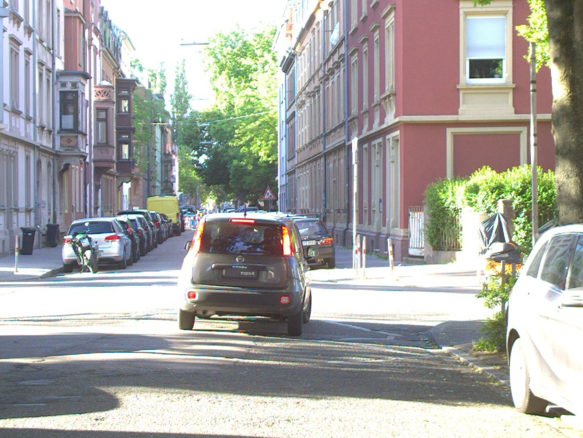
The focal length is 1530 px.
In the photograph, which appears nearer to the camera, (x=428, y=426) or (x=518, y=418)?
(x=428, y=426)

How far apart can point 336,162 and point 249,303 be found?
5471 centimetres

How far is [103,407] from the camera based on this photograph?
12.0m

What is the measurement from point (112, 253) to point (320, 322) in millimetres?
20632

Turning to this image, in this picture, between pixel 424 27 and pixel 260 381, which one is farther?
pixel 424 27

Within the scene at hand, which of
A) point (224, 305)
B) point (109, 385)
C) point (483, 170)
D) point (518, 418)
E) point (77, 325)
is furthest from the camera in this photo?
point (483, 170)

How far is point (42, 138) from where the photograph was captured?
5450 centimetres

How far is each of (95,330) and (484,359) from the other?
5.27 metres

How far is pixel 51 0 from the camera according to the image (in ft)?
194

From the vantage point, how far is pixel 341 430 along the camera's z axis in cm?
1119

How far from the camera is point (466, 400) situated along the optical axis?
13363mm

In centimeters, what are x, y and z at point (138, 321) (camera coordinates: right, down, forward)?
(-213, 141, 2131)

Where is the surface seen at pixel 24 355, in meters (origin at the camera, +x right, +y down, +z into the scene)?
(-2.81, 1.43, 16.08)

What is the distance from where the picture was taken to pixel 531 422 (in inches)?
480

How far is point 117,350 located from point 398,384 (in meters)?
3.64

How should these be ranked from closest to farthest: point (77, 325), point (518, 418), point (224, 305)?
1. point (518, 418)
2. point (224, 305)
3. point (77, 325)

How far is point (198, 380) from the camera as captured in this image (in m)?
14.1

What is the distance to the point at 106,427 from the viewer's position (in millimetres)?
10951

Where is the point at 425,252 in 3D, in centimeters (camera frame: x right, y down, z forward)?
(369, 92, 4224)

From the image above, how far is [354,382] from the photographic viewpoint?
14428mm

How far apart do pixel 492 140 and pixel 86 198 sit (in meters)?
35.4

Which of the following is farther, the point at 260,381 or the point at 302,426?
the point at 260,381

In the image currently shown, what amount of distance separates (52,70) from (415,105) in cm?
2109
